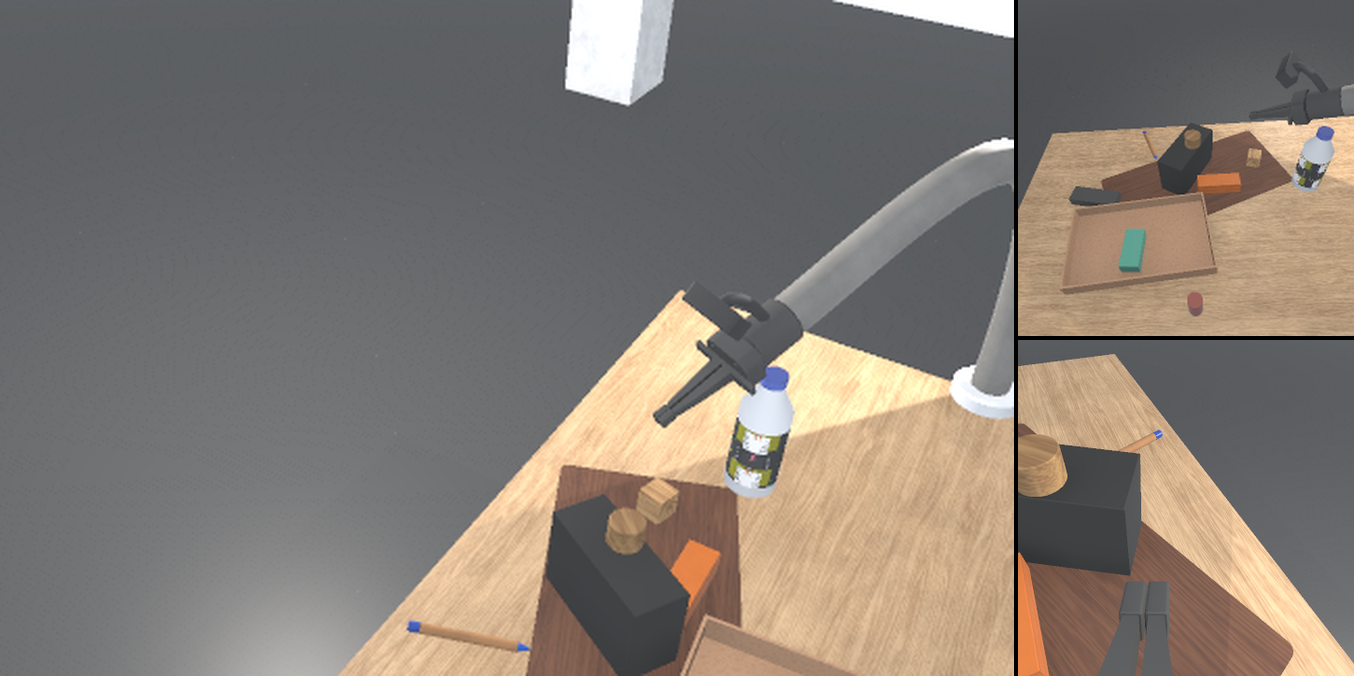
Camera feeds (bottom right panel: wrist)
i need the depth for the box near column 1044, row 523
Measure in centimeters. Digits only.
21.7

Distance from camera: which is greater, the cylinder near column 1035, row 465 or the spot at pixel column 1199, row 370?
spot at pixel column 1199, row 370

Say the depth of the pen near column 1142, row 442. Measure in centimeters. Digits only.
38.6

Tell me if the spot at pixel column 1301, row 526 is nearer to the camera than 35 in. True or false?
false

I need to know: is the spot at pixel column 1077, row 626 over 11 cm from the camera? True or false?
true

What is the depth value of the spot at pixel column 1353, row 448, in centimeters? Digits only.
156.9

